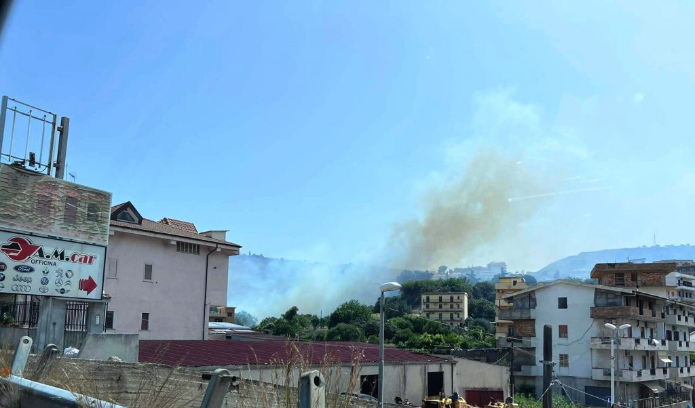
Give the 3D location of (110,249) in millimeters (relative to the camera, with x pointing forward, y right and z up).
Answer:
(30797, -12186, -2325)

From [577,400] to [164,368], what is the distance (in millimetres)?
47830

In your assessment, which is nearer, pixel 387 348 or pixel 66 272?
pixel 66 272

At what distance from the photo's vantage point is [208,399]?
3.83 metres

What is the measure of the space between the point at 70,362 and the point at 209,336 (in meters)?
40.6

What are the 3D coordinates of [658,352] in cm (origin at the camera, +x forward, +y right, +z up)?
(5538, 2883, -1380)

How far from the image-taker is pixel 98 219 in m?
15.1

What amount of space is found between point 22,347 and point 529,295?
176 feet

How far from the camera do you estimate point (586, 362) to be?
50125 millimetres

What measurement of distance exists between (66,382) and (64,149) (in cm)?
1186

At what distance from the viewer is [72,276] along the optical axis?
14.3 metres

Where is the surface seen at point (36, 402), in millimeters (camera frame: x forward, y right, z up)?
(4492, -2334, -1497)

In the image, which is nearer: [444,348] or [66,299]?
[66,299]

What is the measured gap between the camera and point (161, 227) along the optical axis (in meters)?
35.2

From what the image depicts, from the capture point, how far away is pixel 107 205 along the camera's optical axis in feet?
51.2

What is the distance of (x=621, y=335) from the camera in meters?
44.8

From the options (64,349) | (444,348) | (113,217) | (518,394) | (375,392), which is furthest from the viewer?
(444,348)

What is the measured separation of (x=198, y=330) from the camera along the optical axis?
35469 mm

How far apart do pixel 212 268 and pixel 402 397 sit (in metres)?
15.9

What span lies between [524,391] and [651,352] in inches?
505

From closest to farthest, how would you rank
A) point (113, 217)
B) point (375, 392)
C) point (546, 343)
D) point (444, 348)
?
1. point (546, 343)
2. point (375, 392)
3. point (113, 217)
4. point (444, 348)

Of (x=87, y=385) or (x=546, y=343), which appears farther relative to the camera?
(x=546, y=343)

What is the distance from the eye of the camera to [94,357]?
37.7 feet
